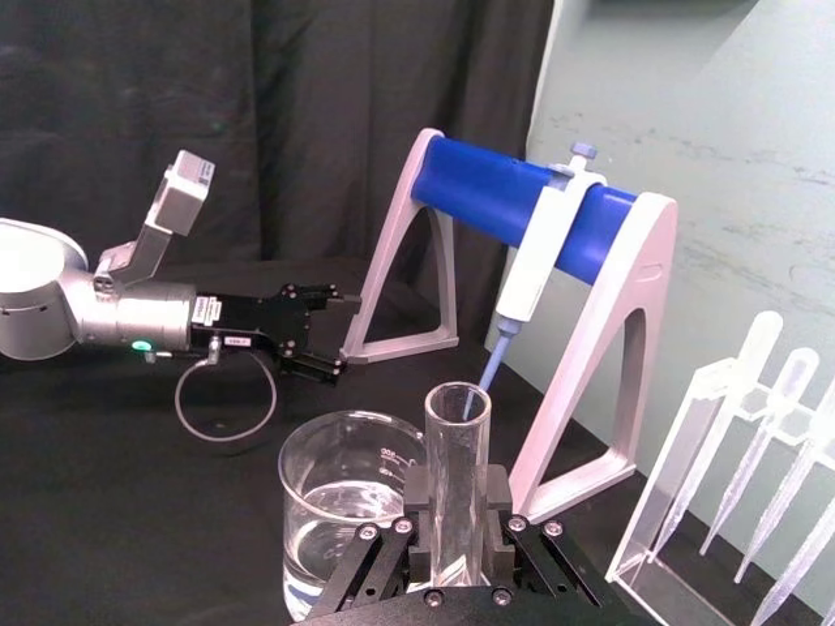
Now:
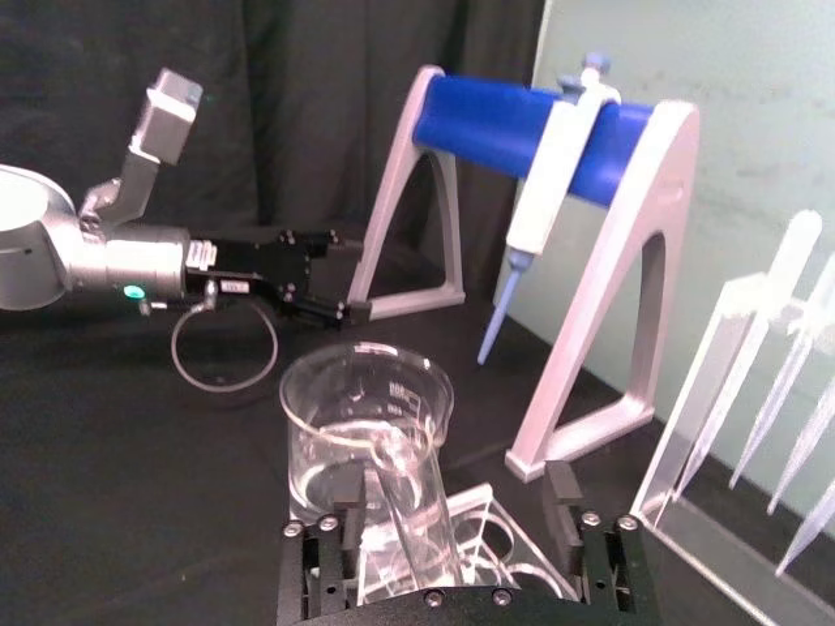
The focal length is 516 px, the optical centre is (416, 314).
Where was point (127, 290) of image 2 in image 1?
[134, 344]
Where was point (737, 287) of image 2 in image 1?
[708, 372]
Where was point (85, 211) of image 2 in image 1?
[99, 273]
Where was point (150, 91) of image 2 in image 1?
[167, 172]
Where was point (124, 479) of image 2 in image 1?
[125, 528]
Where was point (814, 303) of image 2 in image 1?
[777, 391]
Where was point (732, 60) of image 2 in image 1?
[719, 123]
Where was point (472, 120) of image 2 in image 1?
[469, 185]
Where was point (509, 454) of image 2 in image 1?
hidden
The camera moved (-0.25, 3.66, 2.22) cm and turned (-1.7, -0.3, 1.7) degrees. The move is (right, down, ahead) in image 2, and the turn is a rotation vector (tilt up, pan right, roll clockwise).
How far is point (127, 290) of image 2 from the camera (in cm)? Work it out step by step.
In image 1: (134, 344)
Lens distortion: small
With the camera's turn undone = (134, 344) rotated by (1.7, 0.3, -1.7) degrees = (139, 337)
Disparity in y = 337 − 290 = 47 px
Pixels from centre = 337 − 314 = 23 px
Depth = (focal length × move down − pixels from centre × move ahead) / disparity = (516 × 3.66 − 23 × 2.22) / 47 = (1888.56 − 51.06) / 47 = 1837.5 / 47 = 39.1 cm
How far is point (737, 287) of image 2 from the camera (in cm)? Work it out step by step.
In image 1: (708, 372)
Lens distortion: small
With the camera's turn undone = (708, 372) rotated by (1.7, 0.3, -1.7) degrees = (712, 348)
Disparity in y = 348 − 287 = 61 px
Pixels from centre = 348 − 314 = 34 px
Depth = (focal length × move down − pixels from centre × move ahead) / disparity = (516 × 3.66 − 34 × 2.22) / 61 = (1888.56 − 75.48) / 61 = 1813.08 / 61 = 29.7 cm
